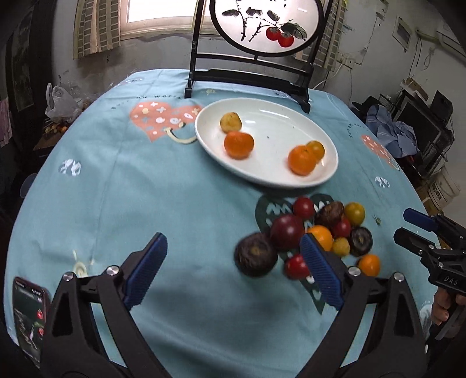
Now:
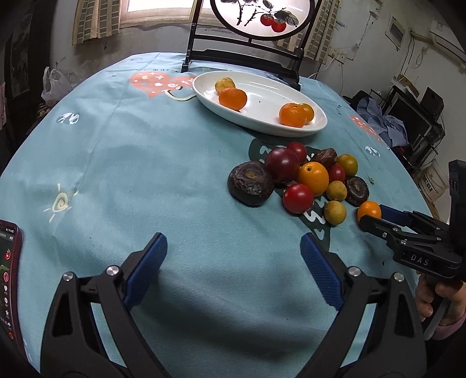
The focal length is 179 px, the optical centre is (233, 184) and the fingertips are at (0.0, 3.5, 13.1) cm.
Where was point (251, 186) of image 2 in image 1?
[256, 263]
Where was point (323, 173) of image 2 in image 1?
[327, 238]
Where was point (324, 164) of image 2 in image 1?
[329, 225]
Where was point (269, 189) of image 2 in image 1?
[273, 260]
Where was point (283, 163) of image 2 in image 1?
[288, 233]
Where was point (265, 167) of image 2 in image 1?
[270, 239]
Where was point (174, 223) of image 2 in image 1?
[186, 298]
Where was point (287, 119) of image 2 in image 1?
[296, 165]
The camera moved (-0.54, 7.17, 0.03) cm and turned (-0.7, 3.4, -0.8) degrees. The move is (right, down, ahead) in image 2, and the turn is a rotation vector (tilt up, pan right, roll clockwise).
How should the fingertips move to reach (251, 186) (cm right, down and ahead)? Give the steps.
Same point in image 1: (256, 263)
Lens distortion: too large to triangulate
Depth ~ 15.8 cm
Right of the camera = (x - centre x) * depth / focal length = (251 - 233) * 15.8 / 179 = 1.6 cm
Down from the camera = (y - centre y) * depth / focal length = (186 - 184) * 15.8 / 179 = 0.2 cm
From the fingertips = (right, down, depth) - fingertips = (1.6, 0.2, 15.8) - (0.0, 3.5, 13.1) = (1.6, -3.3, 2.7) cm
Between the fingers? no
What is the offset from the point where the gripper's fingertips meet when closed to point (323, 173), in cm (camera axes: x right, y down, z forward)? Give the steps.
Same point in image 1: (327, 238)
Lens distortion: too large to triangulate
Depth ~ 17.6 cm
Right of the camera ~ 9.7 cm
Down from the camera ~ -1.2 cm
From the fingertips = (right, down, depth) - fingertips = (9.7, -1.2, 17.6) - (0.0, 3.5, 13.1) = (9.7, -4.7, 4.5) cm
Between the fingers? no
